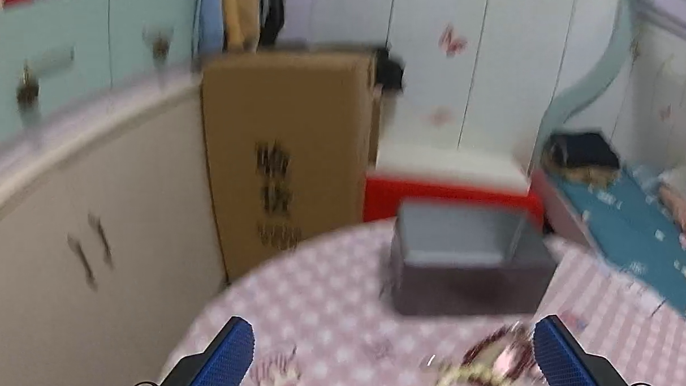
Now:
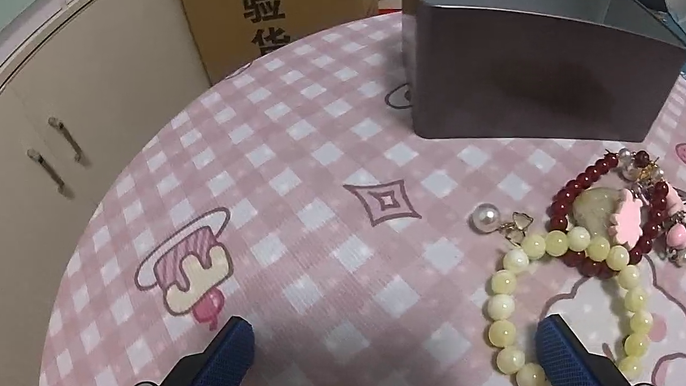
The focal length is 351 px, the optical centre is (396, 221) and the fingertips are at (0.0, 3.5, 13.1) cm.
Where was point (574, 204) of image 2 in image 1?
[479, 353]
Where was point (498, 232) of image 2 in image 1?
[435, 368]
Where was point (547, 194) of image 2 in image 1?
[465, 349]
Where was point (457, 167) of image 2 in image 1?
[417, 334]
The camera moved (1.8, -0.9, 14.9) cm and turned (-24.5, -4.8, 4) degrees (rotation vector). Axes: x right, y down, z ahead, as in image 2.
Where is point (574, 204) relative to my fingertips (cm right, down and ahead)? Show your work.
In image 1: (479, 353)
Lens distortion: too large to triangulate
Depth ≈ 13.9 cm
Right of the camera ≈ 7.8 cm
Down from the camera ≈ -0.8 cm
Offset = (right, down, depth) − fingertips = (7.8, -0.8, 13.9) − (0.0, 3.5, 13.1) = (7.8, -4.3, 0.8) cm
Between the fingers? no
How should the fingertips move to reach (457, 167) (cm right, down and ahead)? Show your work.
In image 1: (417, 334)
Lens distortion: too large to triangulate
Depth ≈ 15.7 cm
Right of the camera = (x − centre x) × depth ÷ focal length = (457 − 396) × 15.7 ÷ 351 = 2.7 cm
Down from the camera = (y − centre y) × depth ÷ focal length = (167 − 221) × 15.7 ÷ 351 = -2.4 cm
Offset = (right, down, depth) − fingertips = (2.7, -2.4, 15.7) − (0.0, 3.5, 13.1) = (2.7, -5.9, 2.6) cm
Between the fingers? no
